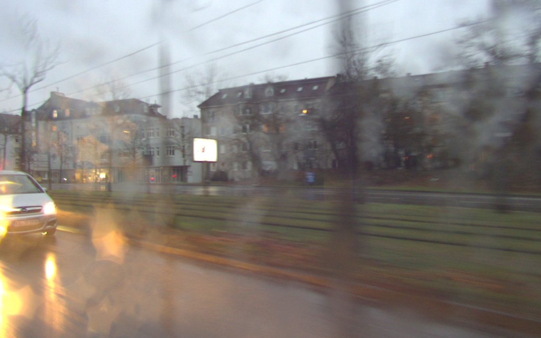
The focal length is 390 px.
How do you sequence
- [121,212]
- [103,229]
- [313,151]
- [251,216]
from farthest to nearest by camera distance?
[313,151], [121,212], [251,216], [103,229]

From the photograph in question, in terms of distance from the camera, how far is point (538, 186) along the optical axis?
2209cm

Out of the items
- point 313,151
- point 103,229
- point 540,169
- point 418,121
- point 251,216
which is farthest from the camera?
point 313,151

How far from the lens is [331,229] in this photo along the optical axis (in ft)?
30.6

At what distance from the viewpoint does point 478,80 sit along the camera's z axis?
27144 millimetres

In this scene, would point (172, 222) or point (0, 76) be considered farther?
point (0, 76)

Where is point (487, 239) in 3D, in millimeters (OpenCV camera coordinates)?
(4315, 1358, 7809)

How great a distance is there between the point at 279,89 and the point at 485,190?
1949 centimetres

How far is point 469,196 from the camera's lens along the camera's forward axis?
70.6ft

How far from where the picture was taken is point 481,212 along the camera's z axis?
13287 mm

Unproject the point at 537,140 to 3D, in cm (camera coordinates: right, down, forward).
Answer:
(1648, -169, 2414)

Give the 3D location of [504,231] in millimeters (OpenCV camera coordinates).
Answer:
(5247, 1356, 8767)

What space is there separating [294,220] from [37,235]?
6.55 m

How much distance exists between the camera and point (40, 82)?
16.1 m

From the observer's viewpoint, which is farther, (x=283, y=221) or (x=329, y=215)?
(x=329, y=215)

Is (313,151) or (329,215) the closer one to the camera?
(329,215)

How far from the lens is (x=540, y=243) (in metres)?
7.20

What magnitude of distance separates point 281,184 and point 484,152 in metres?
17.2

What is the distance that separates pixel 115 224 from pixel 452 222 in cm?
871

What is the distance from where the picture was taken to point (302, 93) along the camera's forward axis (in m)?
60.8

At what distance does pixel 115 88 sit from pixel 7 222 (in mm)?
23313

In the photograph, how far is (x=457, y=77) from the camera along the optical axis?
79.6 feet

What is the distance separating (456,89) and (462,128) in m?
4.38
